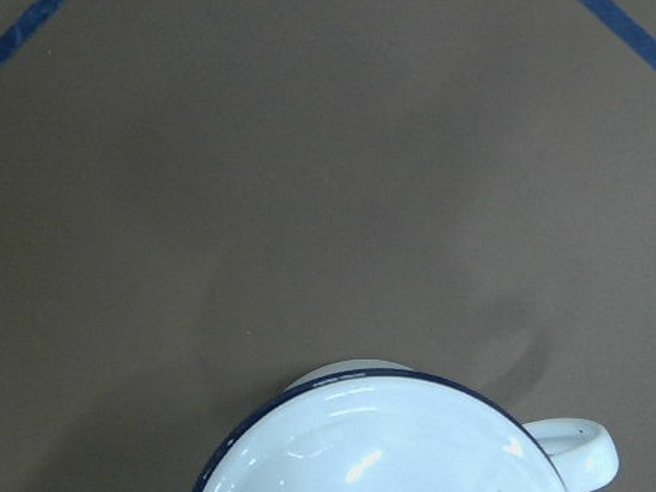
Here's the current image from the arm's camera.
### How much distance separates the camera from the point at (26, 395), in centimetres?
That's 27.5 centimetres.

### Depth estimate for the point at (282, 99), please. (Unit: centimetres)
That's 28.3 centimetres.

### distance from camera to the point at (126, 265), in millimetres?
Approximately 278 millimetres.

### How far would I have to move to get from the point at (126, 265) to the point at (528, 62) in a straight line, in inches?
Around 7.5 inches.

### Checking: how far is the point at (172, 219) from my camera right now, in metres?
The point at (172, 219) sits about 0.279 metres away.

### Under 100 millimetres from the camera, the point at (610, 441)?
no

